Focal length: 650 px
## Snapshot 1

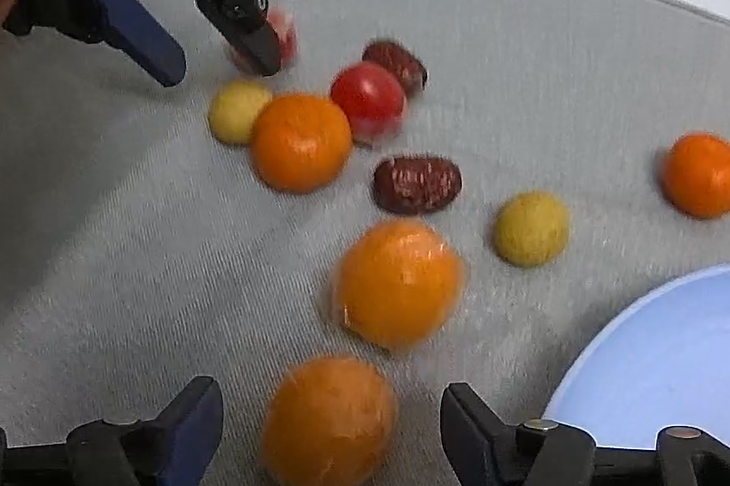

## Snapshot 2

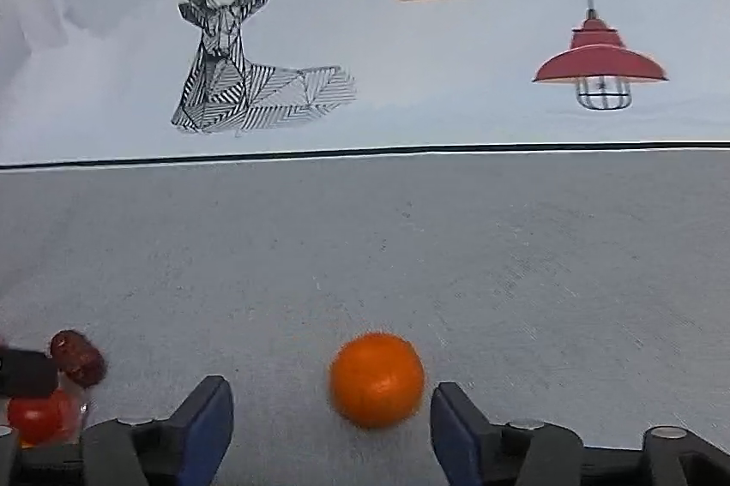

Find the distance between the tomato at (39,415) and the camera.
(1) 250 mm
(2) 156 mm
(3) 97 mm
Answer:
(1) 250 mm
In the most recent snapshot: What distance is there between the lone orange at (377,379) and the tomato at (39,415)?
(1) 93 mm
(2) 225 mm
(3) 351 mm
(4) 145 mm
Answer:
(4) 145 mm
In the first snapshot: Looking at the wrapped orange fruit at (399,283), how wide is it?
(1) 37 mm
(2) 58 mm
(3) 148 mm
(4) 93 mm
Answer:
(1) 37 mm
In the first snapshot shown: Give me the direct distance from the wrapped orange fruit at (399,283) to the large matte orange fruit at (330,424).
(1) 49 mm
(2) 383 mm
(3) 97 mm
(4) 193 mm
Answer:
(1) 49 mm
